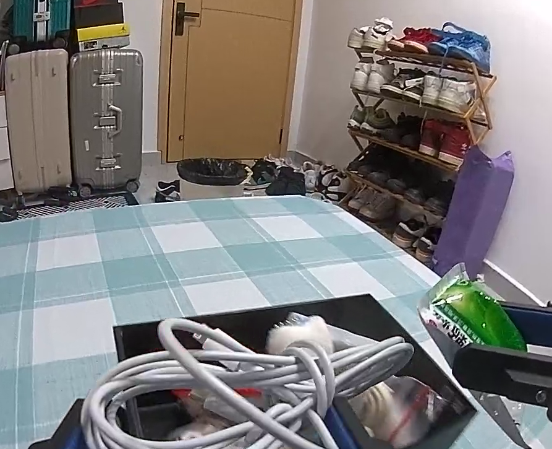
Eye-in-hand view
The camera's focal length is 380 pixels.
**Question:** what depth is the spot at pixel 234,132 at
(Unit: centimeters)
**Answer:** Its depth is about 254.0 cm.

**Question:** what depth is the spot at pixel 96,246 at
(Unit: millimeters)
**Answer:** Estimated at 412 mm.

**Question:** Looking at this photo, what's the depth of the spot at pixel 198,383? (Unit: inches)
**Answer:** Depth: 3.7 in.

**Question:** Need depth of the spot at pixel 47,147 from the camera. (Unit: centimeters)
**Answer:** Roughly 154.5 cm from the viewpoint.

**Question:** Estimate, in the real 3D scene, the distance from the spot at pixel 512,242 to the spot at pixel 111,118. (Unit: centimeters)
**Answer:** Estimated: 184.7 cm.

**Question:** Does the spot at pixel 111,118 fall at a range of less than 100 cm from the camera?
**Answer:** No

